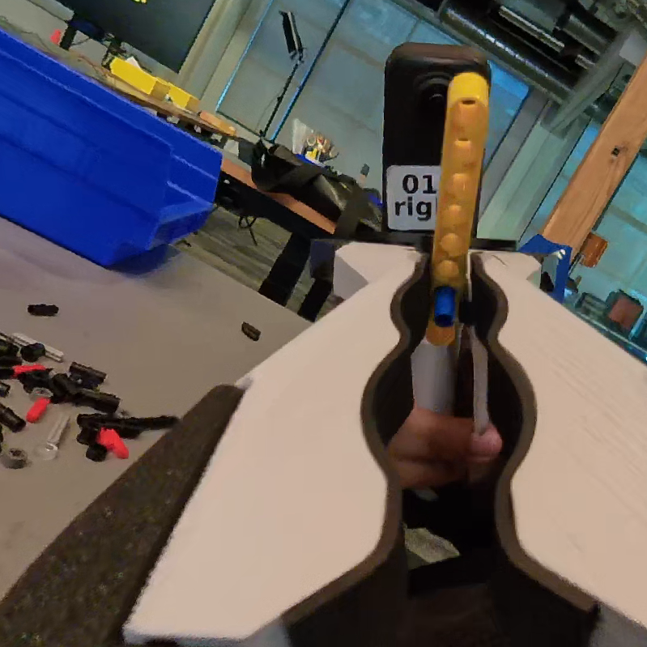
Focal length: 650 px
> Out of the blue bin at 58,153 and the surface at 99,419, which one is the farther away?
The blue bin at 58,153
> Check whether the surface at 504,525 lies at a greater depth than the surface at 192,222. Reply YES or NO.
NO
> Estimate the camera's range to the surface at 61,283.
44.9 cm
